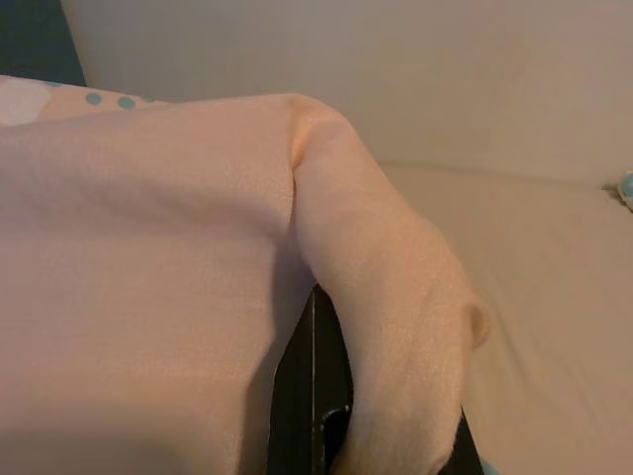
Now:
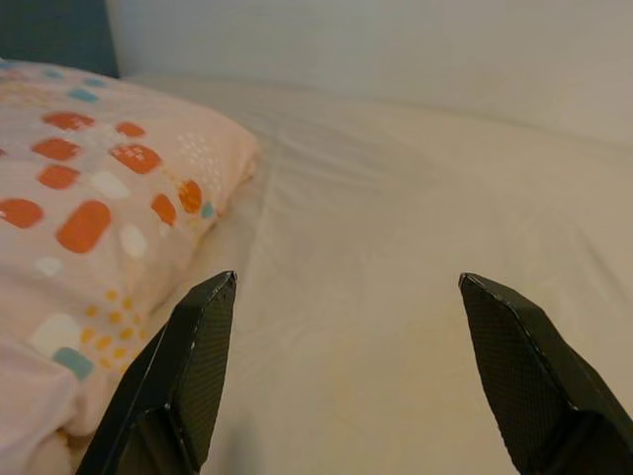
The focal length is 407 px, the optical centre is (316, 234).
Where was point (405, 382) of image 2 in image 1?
out of view
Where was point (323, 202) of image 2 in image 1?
hidden
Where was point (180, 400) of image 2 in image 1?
on the gripper
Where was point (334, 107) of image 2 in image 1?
hidden
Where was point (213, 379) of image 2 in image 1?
on the gripper
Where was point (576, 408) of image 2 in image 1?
on the gripper
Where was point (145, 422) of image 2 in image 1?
on the gripper
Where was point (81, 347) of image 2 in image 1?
out of view
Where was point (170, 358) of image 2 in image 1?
on the gripper
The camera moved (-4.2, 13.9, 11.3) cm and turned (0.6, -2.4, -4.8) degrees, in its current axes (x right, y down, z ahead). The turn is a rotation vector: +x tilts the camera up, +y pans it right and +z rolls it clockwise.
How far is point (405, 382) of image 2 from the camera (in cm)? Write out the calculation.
In image 1: out of view, so can't triangulate
Estimated depth ≈ 27.8 cm
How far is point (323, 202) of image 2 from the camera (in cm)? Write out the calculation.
In image 1: hidden, so can't triangulate
Estimated depth ≈ 48.1 cm
